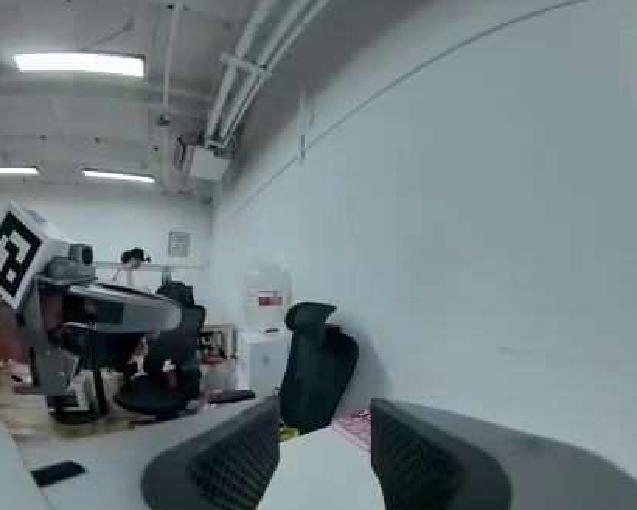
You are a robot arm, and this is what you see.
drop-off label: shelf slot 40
Hey, which is nearer the camera, the point at (359, 426) or the spot at (327, 104)? Tell me briefly. Answer: That would be the point at (359, 426).
How distant is the point at (359, 426) from the spot at (188, 221)? Answer in meters. Tell me briefly. Answer: Just about 5.64 m.
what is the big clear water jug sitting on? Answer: it's sitting on top of a white boxy stand by the wall.
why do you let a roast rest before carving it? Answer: so it keeps its juices
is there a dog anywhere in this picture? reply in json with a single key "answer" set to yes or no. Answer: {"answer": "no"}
Estimate the camera's range to the spot at (191, 269). Answer in meters. Tell me briefly. Answer: Approximately 5.05 m.
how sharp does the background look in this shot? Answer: a bit soft and grainy
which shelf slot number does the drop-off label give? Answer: the label says shelf slot 40.
